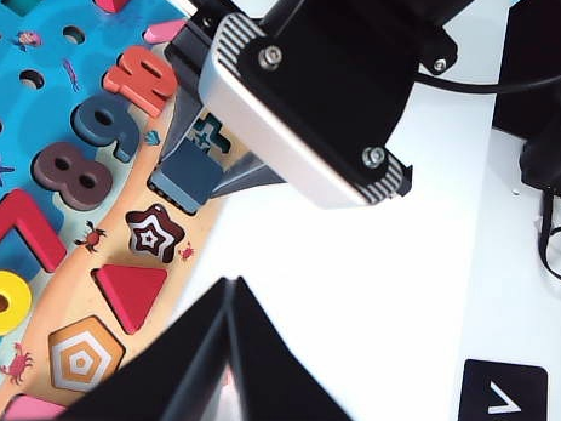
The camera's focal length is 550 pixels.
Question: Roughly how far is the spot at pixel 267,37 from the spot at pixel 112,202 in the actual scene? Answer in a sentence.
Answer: The actual distance between the spot at pixel 267,37 and the spot at pixel 112,202 is close to 142 mm.

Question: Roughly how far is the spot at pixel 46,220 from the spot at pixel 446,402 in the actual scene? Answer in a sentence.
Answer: The actual distance between the spot at pixel 46,220 and the spot at pixel 446,402 is close to 230 mm.

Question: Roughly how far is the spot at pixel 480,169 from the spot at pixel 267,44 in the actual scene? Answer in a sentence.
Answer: The actual distance between the spot at pixel 480,169 and the spot at pixel 267,44 is close to 287 mm.

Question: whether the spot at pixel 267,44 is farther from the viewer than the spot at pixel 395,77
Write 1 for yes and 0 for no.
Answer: 0

